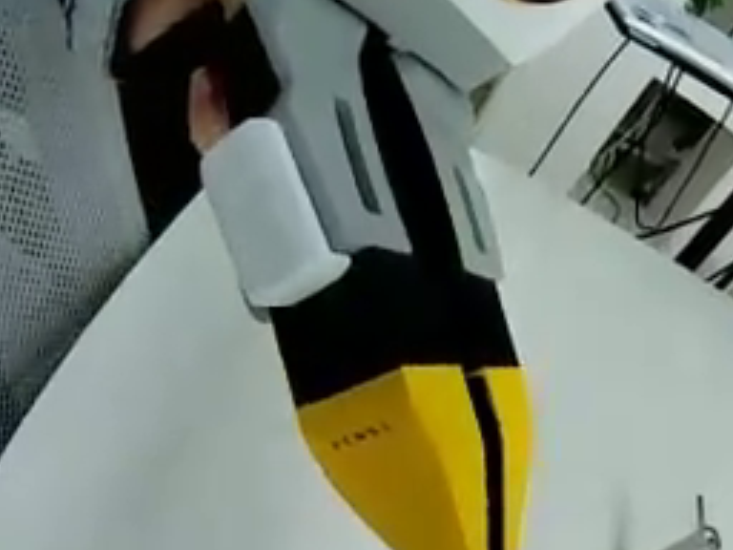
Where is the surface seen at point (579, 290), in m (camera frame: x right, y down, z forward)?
(0.148, 0.008, 0.404)

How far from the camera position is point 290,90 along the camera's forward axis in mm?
105

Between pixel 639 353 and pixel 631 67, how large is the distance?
63.98 inches

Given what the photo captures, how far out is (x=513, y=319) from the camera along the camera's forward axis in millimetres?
355

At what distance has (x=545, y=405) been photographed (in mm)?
312

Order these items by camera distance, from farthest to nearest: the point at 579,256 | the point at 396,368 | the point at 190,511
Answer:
the point at 579,256 → the point at 190,511 → the point at 396,368

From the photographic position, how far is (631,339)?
0.389 metres

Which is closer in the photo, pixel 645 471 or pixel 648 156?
pixel 645 471

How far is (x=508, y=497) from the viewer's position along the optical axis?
0.114 meters

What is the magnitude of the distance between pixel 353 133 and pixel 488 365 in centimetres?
5.6

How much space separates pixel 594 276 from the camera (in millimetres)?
424

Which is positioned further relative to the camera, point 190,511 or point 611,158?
point 611,158

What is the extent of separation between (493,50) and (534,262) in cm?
27.5

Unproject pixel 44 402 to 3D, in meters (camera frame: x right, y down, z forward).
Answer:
(-0.133, 0.046, 0.218)

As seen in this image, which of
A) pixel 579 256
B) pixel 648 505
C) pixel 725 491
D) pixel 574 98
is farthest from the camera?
pixel 574 98

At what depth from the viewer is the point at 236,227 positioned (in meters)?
0.103

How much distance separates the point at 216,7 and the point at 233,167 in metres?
0.061

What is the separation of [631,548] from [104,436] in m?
0.254

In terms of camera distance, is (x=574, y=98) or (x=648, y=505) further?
(x=574, y=98)

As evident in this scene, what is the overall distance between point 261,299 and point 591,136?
1.947 metres

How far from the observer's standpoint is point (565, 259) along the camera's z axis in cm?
42.7

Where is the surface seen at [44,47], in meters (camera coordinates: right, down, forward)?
(-0.137, -0.102, 0.219)

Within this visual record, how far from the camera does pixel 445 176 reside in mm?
148
